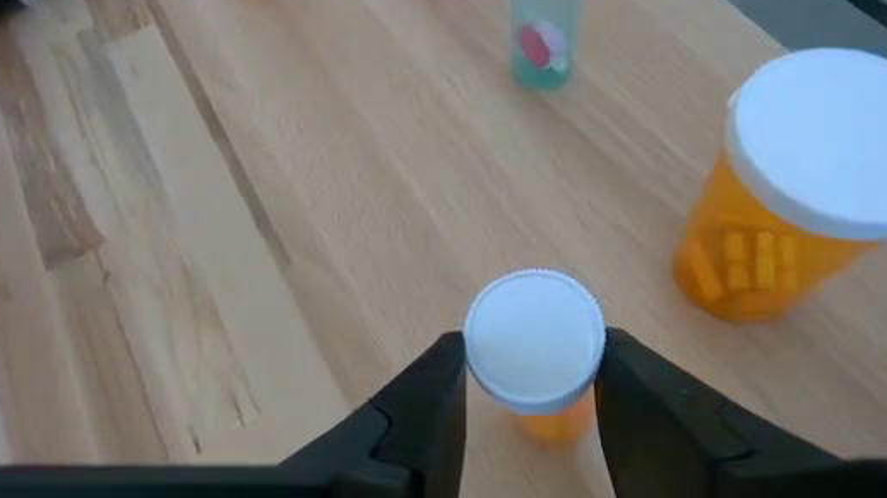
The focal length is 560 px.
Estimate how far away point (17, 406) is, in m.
0.318
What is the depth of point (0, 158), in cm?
40.0
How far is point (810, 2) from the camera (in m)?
1.589
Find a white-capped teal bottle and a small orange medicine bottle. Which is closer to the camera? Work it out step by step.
White-capped teal bottle: pixel (545, 53), depth ≈ 19.4 cm
Small orange medicine bottle: pixel (533, 326), depth ≈ 10.1 cm
Depths: 10.1 < 19.4
Closer to the camera: small orange medicine bottle
